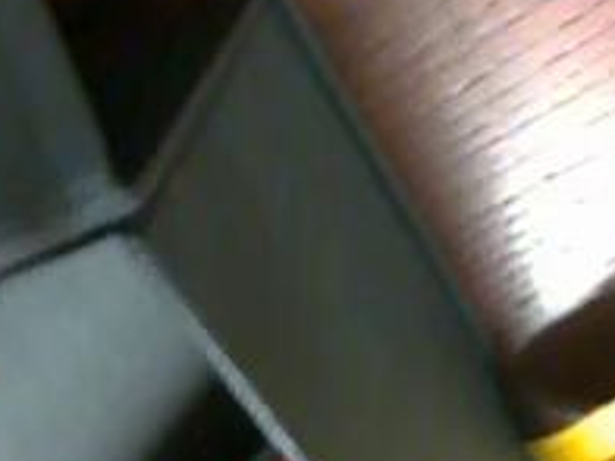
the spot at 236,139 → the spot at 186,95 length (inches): 0.4
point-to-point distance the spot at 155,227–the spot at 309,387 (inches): 1.3
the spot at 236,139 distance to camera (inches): 5.3
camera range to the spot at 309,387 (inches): 5.1
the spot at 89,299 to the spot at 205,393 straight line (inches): 1.2
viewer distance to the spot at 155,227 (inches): 4.3
